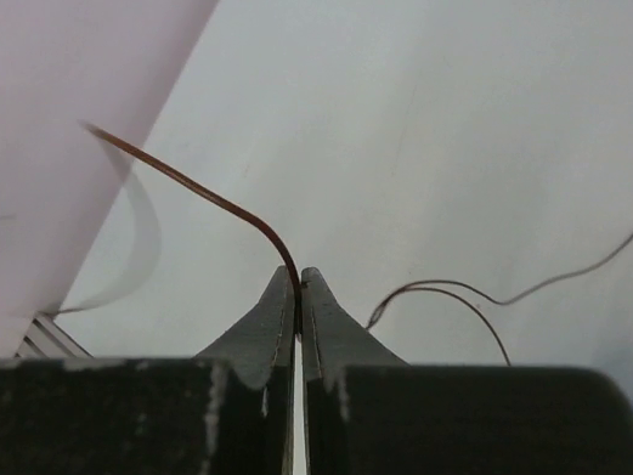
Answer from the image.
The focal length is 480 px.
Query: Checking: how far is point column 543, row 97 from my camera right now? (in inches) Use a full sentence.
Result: The depth of point column 543, row 97 is 17.6 inches.
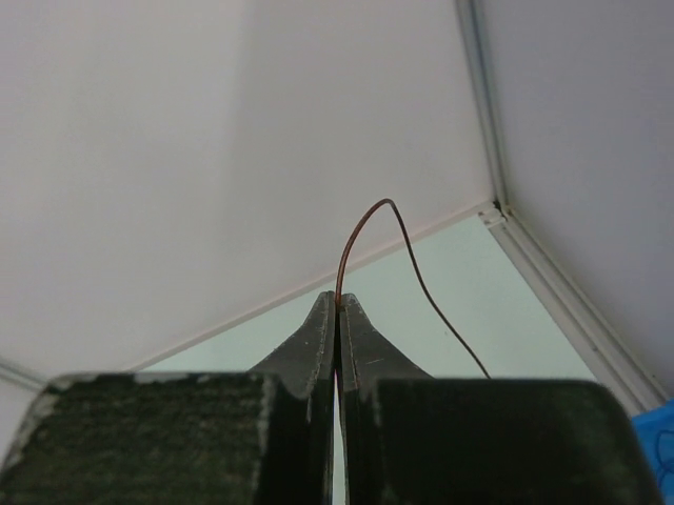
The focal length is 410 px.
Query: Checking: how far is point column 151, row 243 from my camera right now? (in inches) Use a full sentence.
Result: The depth of point column 151, row 243 is 31.7 inches.
